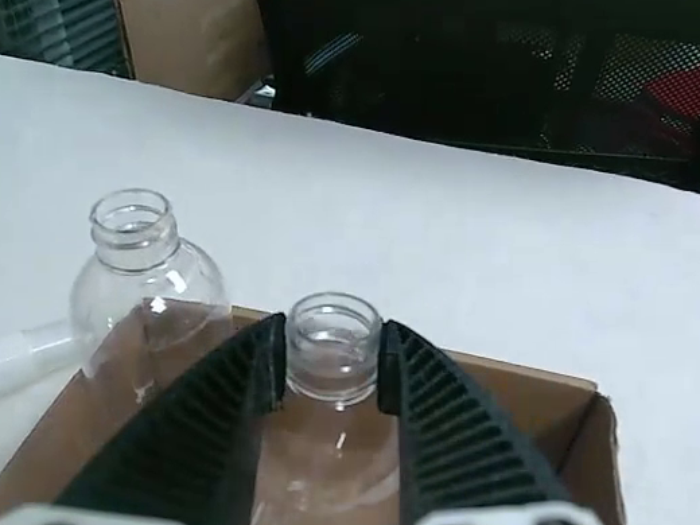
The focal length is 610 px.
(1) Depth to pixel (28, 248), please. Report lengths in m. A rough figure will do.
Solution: 0.32 metres
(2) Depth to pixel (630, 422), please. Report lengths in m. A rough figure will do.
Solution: 0.25 metres
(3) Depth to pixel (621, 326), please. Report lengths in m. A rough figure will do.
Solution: 0.30 metres
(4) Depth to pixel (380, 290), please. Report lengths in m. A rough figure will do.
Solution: 0.31 metres
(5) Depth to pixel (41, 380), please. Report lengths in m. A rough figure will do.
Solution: 0.26 metres
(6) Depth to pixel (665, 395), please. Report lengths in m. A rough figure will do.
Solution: 0.27 metres
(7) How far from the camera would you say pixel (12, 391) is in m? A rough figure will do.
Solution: 0.25 metres
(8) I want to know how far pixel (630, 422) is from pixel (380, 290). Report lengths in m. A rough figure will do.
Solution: 0.13 metres
